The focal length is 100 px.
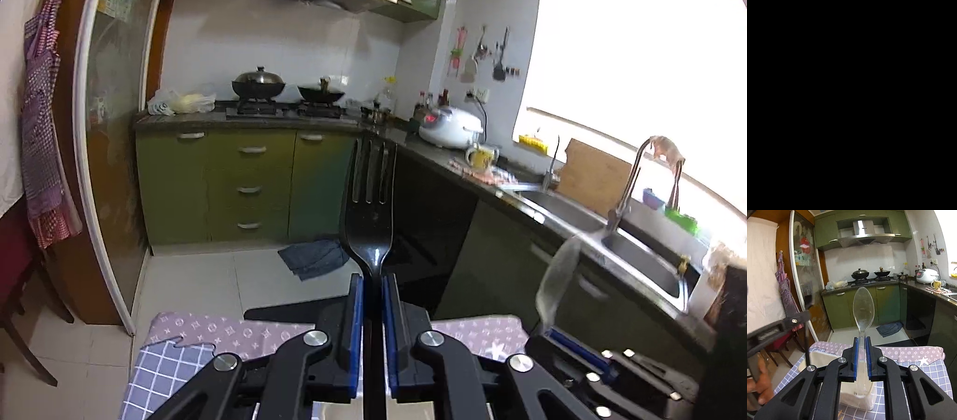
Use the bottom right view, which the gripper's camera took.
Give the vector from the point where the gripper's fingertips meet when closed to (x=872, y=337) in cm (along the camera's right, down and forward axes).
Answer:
(31.8, 32.3, 142.9)

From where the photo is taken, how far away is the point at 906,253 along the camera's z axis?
1.560 m

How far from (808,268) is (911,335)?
1764mm

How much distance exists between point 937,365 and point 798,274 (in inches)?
54.84

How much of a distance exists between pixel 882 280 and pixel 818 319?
119.8 centimetres

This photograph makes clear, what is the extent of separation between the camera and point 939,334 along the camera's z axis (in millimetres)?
591

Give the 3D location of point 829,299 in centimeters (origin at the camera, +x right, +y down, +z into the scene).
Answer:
(-37.9, -26.4, 160.1)

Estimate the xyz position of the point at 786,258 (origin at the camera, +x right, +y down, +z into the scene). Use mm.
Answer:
(-803, -677, 862)

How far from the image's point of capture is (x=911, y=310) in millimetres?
1132

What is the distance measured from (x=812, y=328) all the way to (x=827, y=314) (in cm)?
58.7

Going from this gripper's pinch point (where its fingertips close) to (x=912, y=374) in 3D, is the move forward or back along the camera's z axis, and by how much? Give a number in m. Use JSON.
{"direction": "back", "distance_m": 0.076}

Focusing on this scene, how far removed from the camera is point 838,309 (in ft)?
5.490

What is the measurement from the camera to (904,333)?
1.454m

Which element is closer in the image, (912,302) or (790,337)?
(912,302)

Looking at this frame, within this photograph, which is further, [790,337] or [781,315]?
[790,337]

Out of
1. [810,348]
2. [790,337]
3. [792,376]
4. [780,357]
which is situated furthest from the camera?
[780,357]

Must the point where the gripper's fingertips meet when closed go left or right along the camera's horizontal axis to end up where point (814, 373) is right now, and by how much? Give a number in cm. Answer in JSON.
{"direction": "left", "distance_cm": 4.1}

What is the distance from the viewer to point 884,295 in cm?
150.6

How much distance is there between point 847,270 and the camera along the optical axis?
6.140 ft

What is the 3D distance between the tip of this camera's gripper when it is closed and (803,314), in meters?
0.110

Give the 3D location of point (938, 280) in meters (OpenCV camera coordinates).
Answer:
(1.149, -0.483, 0.893)

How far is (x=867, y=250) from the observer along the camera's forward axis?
1674 millimetres

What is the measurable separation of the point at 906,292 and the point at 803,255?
151.8 centimetres

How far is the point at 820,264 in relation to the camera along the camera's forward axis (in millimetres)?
1591

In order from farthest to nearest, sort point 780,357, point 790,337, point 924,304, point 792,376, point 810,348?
1. point 780,357
2. point 790,337
3. point 924,304
4. point 810,348
5. point 792,376

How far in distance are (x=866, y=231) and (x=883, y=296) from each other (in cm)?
124.6
